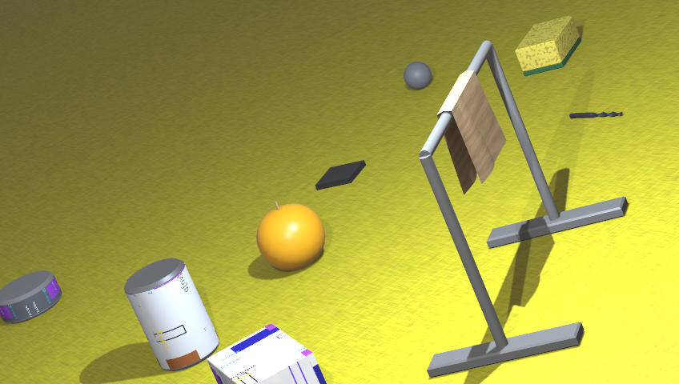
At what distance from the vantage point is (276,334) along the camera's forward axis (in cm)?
218.5

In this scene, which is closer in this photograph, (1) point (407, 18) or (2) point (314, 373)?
(2) point (314, 373)

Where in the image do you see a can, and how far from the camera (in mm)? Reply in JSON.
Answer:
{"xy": [171, 314], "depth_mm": 2342}

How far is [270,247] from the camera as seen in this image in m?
2.482

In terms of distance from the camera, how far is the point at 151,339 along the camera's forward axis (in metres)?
2.365

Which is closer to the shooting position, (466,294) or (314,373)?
(314,373)

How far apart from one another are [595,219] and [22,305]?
0.818 m

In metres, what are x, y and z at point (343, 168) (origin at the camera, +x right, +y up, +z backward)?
(0.005, 0.031, -2.765)

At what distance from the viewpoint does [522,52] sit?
2.826 meters

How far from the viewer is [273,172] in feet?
9.477

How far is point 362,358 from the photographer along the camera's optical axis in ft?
7.243

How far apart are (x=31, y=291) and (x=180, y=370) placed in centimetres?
41.6

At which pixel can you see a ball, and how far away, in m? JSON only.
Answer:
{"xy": [417, 75], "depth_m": 2.946}

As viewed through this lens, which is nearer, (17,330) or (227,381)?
(227,381)

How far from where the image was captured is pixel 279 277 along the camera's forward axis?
99.07 inches

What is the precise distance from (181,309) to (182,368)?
0.071 metres

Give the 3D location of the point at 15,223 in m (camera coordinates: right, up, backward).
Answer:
(-0.486, -0.047, -3.144)

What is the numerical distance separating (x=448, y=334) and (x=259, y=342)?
0.646 ft

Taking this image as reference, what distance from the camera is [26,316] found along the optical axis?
2.719 metres
